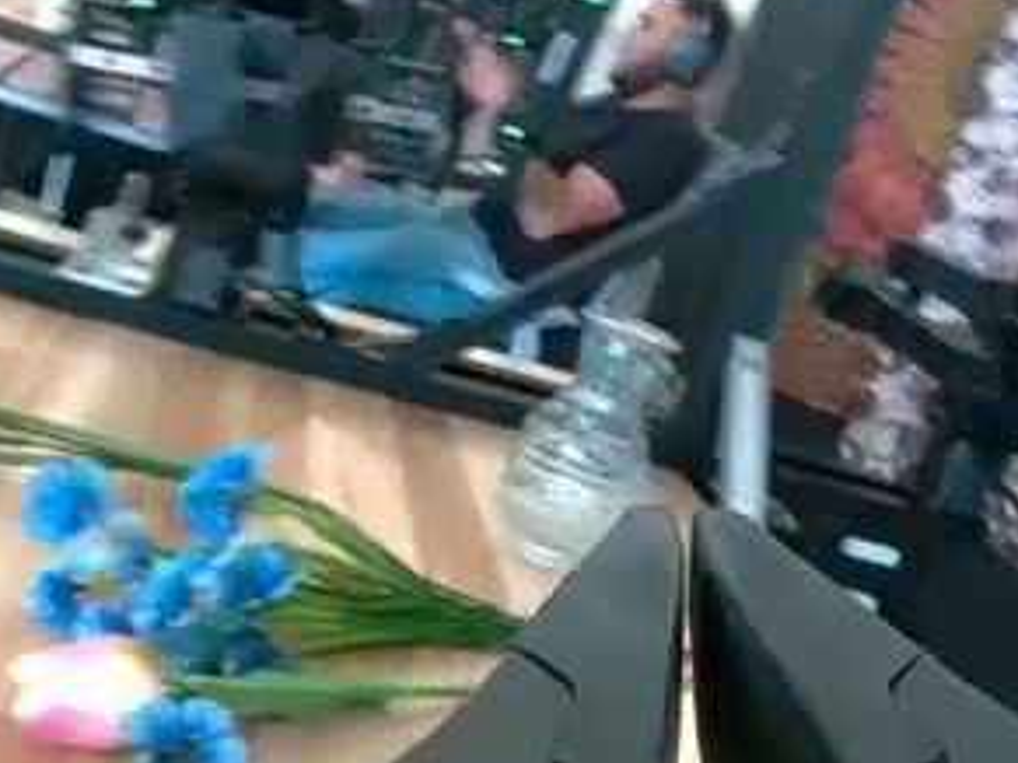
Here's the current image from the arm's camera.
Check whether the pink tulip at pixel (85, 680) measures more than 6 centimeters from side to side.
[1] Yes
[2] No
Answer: 2
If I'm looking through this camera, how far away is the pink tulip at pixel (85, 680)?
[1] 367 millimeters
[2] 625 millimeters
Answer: 1
